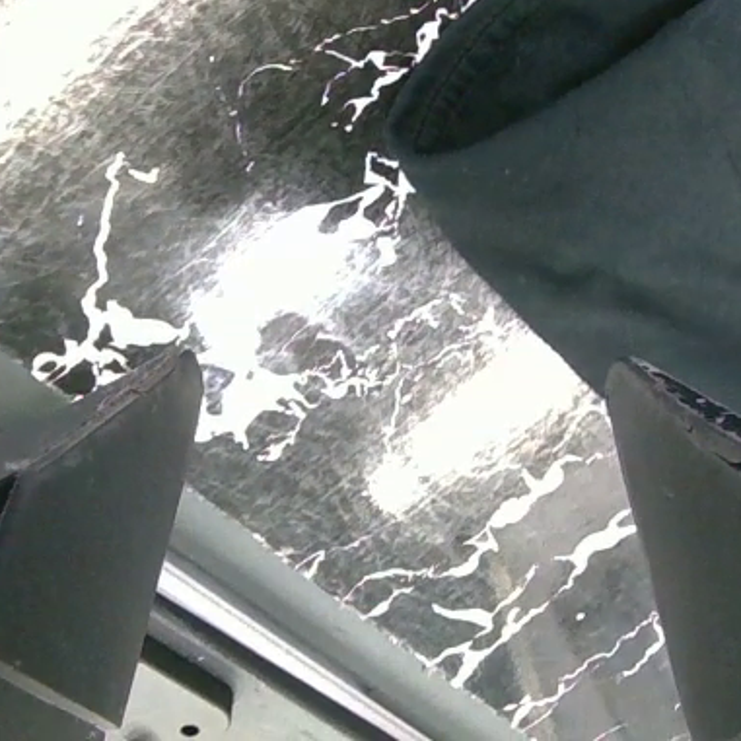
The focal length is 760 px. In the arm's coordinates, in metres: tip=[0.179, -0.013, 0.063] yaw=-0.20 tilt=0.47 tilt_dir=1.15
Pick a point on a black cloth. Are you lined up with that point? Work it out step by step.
Black cloth: pixel (724, 137)
Spot straight below the gripper: (382, 268)
Error right in the image ≈ 0.085 m
Error up in the image ≈ 0.037 m
Image right, in the arm's axes = (cos(yaw), sin(yaw)) = (cos(-0.20), sin(-0.20)) = (0.980, -0.199)
Image up, in the arm's axes = (-sin(yaw), cos(yaw)) = (0.199, 0.980)
Move = error right · image right + error up · image up = 0.085 · (0.980, -0.199) + 0.037 · (0.199, 0.980) = (0.091, 0.019) m
Goal = tip + move = (0.179, -0.013) + (0.091, 0.019) = (0.270, 0.006) m
Length of the move = √(0.091² + 0.019²) = 0.093 m
Lined up (within 0.02 m)? 0.093 ≥ 0.02, so no
